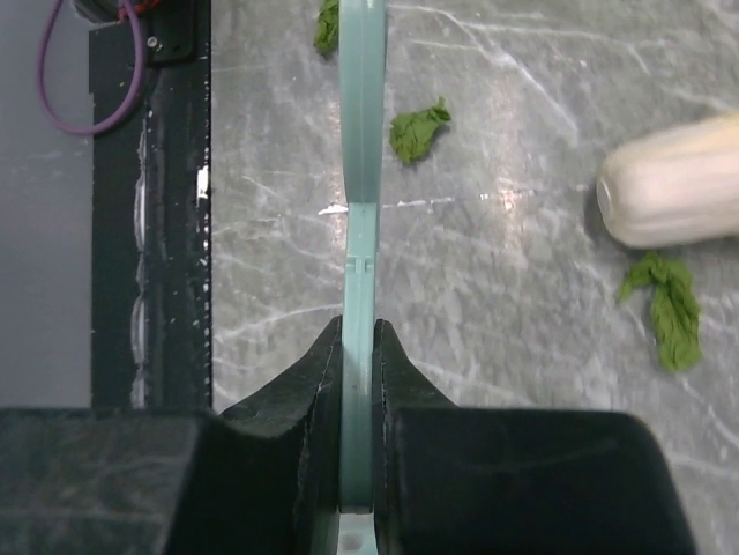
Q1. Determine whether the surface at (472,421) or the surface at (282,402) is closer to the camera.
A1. the surface at (472,421)

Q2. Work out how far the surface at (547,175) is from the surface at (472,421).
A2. 35.6 cm

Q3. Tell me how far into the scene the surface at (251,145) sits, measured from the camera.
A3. 40.4 cm

